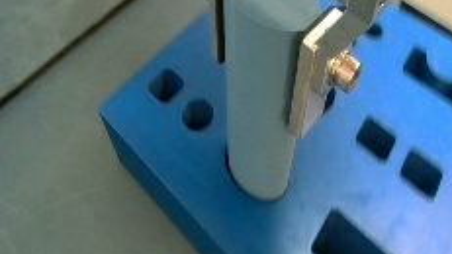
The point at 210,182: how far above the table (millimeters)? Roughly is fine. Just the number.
50

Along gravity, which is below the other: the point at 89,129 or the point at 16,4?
point at 89,129

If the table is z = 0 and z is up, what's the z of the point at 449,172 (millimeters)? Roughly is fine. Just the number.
49

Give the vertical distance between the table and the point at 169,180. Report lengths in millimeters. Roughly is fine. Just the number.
49

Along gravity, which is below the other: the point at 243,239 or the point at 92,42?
point at 92,42

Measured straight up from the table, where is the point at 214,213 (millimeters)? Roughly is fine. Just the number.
49

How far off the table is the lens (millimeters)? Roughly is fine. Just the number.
219

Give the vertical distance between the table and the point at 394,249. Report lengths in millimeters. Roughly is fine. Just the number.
49

